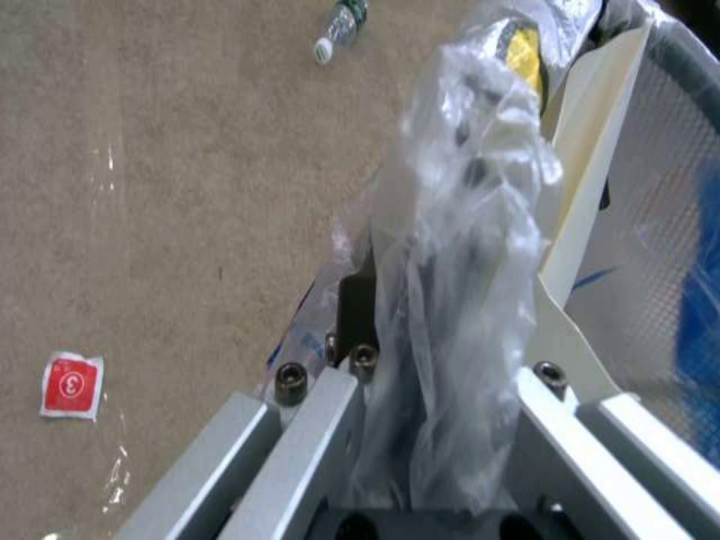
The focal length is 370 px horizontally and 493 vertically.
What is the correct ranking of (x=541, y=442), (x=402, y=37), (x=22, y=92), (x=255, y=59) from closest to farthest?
1. (x=541, y=442)
2. (x=22, y=92)
3. (x=255, y=59)
4. (x=402, y=37)

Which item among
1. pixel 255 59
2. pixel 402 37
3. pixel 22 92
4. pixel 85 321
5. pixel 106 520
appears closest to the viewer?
pixel 106 520

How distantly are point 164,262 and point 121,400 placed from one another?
5.18 inches

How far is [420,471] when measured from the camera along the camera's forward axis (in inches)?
3.38

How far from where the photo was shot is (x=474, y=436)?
81 mm

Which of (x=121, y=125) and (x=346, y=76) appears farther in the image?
(x=346, y=76)

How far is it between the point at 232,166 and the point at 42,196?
225 millimetres

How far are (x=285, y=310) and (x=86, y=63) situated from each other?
1.266 feet

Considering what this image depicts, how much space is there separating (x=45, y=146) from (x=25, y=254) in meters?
0.115

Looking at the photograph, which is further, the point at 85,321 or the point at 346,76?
the point at 346,76

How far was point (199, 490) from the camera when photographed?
66mm

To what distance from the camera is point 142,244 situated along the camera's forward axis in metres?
0.455

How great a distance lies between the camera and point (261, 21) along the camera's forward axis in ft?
2.243

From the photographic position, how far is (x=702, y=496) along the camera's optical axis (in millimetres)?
63

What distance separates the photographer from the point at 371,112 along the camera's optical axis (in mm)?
716

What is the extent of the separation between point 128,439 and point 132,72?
1.298ft

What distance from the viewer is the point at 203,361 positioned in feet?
1.427

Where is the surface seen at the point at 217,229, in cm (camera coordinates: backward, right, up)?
(-50.1, -19.6, 3.9)

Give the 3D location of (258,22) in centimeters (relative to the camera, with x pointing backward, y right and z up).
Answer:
(-67.8, -19.1, 34.1)

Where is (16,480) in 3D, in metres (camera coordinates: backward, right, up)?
(-0.337, -0.320, -0.149)

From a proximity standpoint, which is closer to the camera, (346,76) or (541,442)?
(541,442)

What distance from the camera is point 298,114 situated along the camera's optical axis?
25.10 inches

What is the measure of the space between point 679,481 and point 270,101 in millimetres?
641
